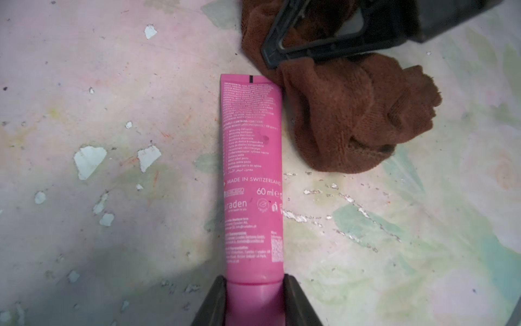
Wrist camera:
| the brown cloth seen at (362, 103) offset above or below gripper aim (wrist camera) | up: 0.08 m |
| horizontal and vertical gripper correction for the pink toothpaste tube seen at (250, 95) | left: 0.00 m, up: 0.08 m |
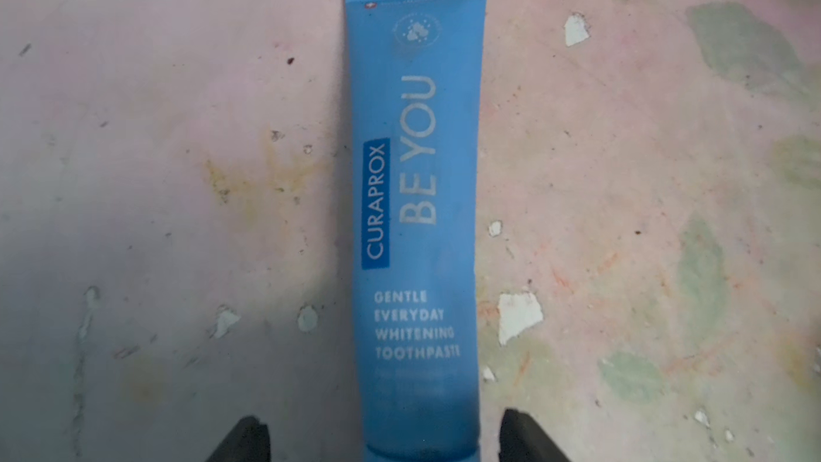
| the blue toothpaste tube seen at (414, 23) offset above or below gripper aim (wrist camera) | up: 0.08 m |
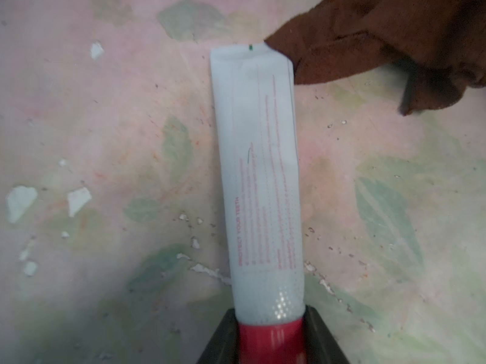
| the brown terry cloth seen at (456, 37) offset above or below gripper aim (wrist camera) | up: 0.11 m |
